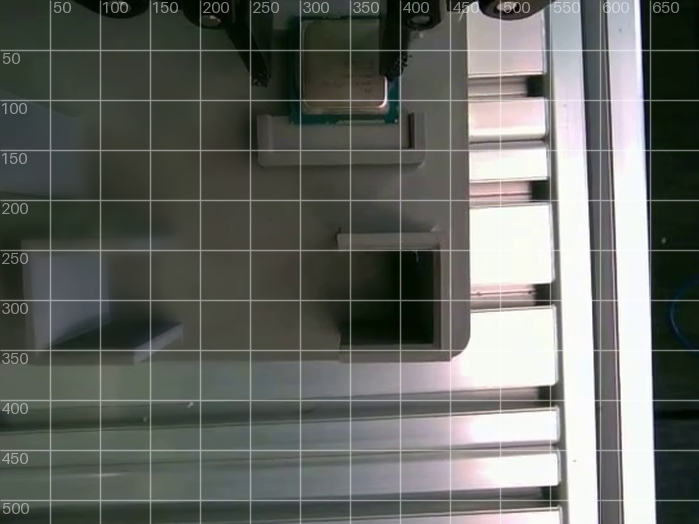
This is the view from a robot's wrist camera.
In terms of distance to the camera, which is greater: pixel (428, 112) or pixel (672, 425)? pixel (672, 425)
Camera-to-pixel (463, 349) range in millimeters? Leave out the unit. 186
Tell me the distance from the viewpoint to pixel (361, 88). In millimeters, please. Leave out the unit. 164
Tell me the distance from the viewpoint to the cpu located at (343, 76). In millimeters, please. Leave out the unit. 164
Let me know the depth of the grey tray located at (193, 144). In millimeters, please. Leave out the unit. 181
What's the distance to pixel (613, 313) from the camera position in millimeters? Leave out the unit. 189
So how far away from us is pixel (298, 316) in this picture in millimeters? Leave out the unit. 184
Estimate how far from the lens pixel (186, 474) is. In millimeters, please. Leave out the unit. 196
